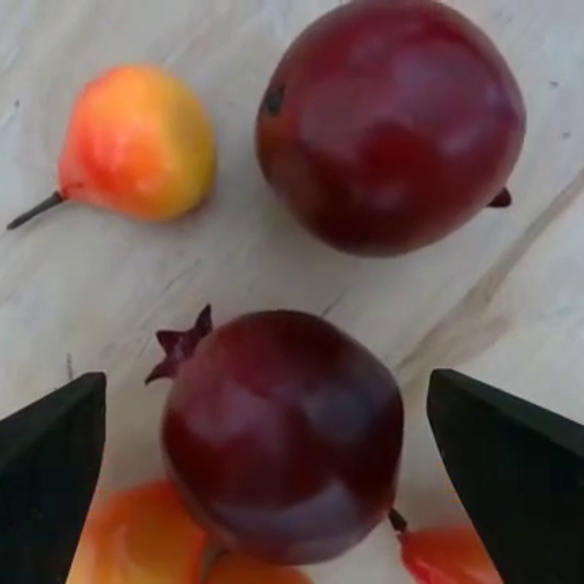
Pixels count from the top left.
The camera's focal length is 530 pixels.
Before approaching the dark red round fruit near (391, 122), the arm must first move 1.8 cm right and 5.3 cm up.
